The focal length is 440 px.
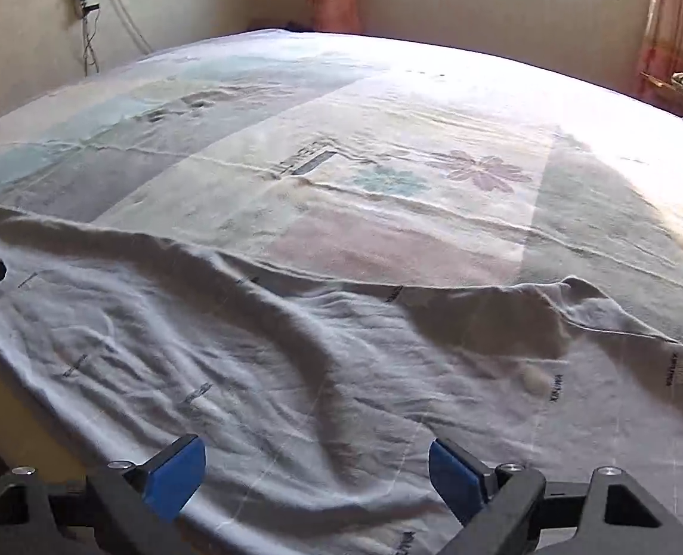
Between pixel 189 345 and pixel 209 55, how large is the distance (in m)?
1.130

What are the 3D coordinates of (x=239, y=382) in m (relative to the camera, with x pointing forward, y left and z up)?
(0.214, 0.051, -0.052)

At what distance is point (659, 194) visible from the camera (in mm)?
460

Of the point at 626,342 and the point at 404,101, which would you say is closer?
the point at 626,342

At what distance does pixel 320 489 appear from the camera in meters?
0.170

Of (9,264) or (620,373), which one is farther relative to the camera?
(9,264)

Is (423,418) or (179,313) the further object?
(179,313)

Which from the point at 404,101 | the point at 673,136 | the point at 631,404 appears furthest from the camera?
the point at 673,136

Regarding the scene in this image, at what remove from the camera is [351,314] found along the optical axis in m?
0.251

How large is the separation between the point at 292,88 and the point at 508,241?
513mm

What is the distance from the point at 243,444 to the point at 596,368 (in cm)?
19.7

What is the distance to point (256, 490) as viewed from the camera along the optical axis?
16.9cm

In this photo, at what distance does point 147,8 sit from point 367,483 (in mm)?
2349

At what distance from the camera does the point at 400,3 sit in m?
2.275

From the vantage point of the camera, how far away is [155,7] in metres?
1.797

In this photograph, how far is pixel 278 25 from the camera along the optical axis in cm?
252.4

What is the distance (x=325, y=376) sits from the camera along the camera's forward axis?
216 millimetres

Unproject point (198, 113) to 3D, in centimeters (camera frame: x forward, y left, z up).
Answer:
(60.1, 20.4, 24.8)

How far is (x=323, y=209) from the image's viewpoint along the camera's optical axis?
36.6 centimetres

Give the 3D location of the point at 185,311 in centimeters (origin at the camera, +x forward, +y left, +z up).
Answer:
(25.5, 9.3, -1.9)

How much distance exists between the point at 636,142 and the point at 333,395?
2.488 ft

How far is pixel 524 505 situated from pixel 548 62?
2.621 m

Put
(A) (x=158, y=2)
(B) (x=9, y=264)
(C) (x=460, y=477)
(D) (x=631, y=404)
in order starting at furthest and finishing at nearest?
1. (A) (x=158, y=2)
2. (B) (x=9, y=264)
3. (D) (x=631, y=404)
4. (C) (x=460, y=477)
